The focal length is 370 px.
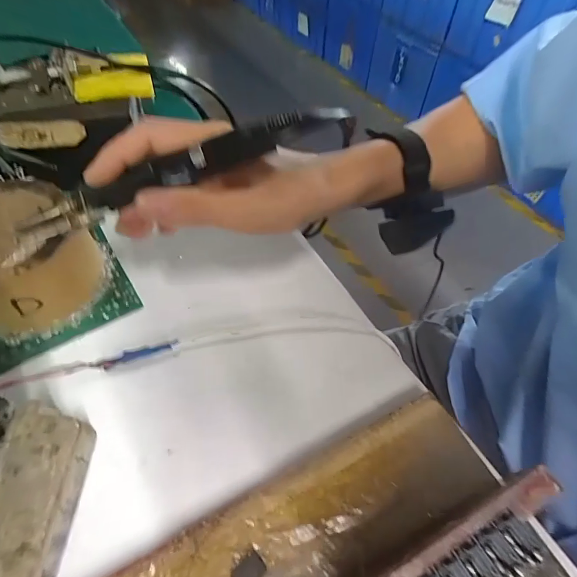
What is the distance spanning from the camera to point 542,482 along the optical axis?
0.160 m

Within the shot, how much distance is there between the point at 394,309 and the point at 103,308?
113.9 centimetres

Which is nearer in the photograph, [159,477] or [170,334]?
[159,477]

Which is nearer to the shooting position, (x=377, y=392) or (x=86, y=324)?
(x=377, y=392)

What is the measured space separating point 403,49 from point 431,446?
225.5 cm

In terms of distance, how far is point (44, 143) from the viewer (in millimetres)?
312

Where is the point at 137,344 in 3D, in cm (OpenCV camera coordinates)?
(-10.5, 4.0, 25.6)

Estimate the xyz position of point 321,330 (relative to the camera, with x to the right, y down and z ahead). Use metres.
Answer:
(0.025, 0.032, 0.272)

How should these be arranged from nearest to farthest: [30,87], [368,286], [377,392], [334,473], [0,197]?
[334,473], [377,392], [0,197], [30,87], [368,286]

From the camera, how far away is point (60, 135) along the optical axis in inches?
12.31

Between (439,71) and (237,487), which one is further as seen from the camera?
(439,71)

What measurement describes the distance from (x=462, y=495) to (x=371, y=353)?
0.329 feet

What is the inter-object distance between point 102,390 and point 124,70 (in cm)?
28.1

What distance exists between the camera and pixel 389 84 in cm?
208.6

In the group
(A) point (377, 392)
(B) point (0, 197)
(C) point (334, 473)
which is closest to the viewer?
(C) point (334, 473)

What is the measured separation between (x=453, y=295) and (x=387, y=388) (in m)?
1.213

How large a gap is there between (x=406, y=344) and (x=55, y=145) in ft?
1.359

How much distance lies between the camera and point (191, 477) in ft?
0.702

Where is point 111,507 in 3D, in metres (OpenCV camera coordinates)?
(-0.099, 0.124, 0.203)

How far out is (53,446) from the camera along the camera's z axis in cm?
20.0

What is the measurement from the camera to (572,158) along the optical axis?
0.674 feet

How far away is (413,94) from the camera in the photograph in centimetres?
197.7

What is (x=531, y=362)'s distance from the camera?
0.985 feet
